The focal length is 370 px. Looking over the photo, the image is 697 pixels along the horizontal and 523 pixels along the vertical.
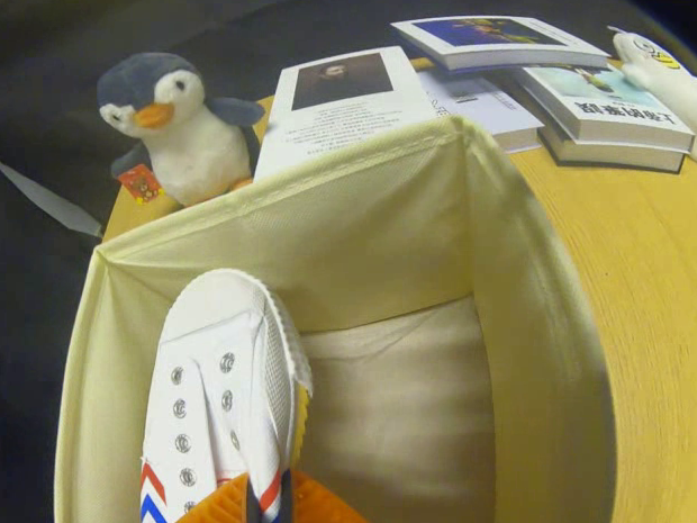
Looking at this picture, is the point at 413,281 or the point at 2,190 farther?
the point at 2,190

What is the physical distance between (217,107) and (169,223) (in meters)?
0.239

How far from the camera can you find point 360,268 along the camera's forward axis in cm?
21.1

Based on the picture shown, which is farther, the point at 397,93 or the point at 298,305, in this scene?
the point at 397,93

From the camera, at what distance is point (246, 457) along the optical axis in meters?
0.108

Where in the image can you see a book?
[551, 82]

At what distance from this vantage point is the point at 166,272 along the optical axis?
19.1 centimetres

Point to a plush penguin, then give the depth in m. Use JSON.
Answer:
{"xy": [174, 133], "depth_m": 0.318}

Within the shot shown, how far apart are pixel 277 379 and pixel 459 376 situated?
0.537 ft

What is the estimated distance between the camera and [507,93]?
0.356 metres

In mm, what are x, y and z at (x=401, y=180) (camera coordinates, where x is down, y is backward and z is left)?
(-40, -154, -24)

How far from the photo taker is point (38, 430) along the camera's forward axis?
20.03 inches

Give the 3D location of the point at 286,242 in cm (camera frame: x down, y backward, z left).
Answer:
(-1.1, -18.1, 3.0)

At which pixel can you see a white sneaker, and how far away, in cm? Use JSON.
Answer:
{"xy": [215, 396], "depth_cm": 12.9}

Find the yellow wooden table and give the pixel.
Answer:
(663, 295)

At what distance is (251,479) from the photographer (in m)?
0.102

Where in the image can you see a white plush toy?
[676,88]

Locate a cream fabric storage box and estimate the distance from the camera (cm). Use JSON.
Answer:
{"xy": [528, 285], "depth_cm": 12.4}

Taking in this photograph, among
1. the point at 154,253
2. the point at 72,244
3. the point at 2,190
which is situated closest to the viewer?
the point at 154,253

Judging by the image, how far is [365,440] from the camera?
239 mm

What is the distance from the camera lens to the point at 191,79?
0.287m

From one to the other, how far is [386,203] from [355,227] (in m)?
0.022

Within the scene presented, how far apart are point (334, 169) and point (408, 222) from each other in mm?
51
